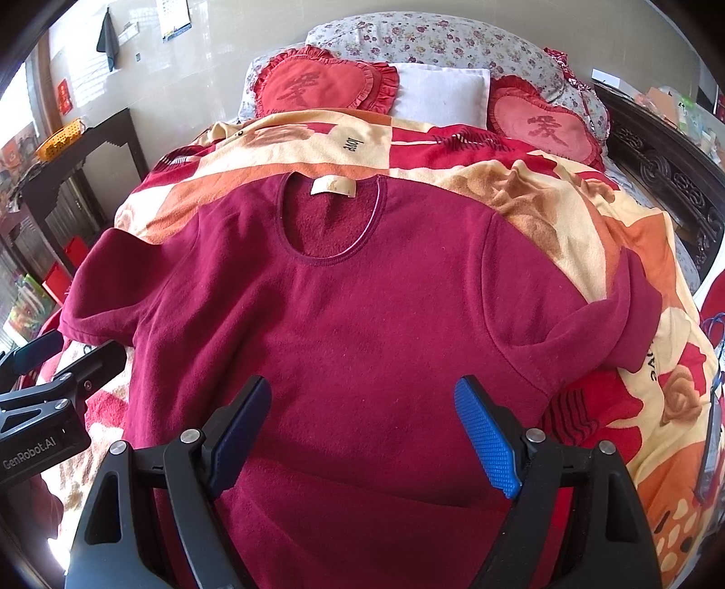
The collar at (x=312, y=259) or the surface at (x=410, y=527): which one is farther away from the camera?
The farther one is the collar at (x=312, y=259).
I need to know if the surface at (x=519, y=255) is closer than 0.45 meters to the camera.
yes
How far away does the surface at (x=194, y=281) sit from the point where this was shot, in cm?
Roughly 22.5 centimeters.
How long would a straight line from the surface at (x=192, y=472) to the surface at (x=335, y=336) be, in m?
Around 0.160 meters.
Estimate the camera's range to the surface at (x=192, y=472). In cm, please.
5.4 centimeters or so.
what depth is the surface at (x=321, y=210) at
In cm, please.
The surface at (x=321, y=210) sits about 25.9 centimeters away.
